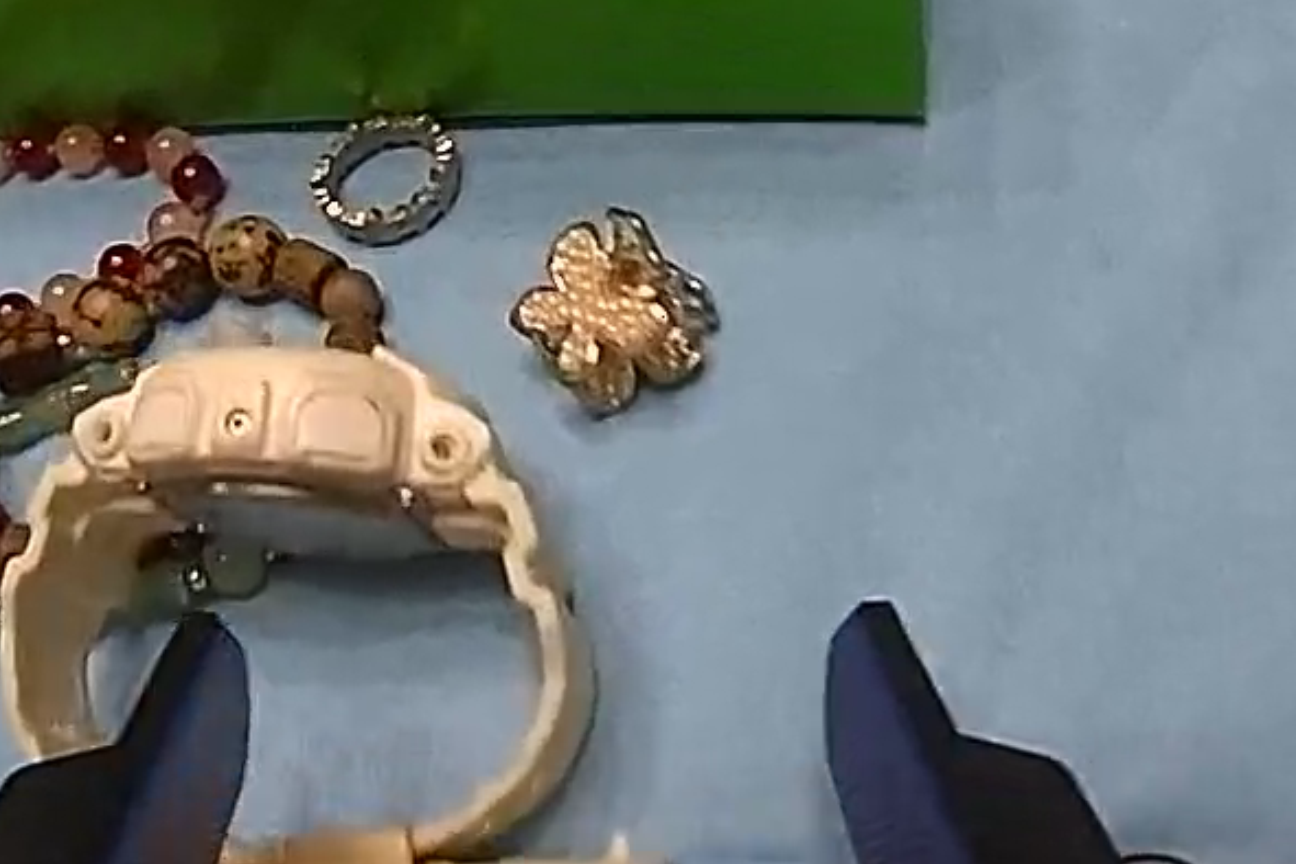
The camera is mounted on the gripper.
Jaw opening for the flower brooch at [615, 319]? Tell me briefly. 24mm, roughly.
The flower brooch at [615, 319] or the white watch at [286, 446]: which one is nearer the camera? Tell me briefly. The closer one is the white watch.
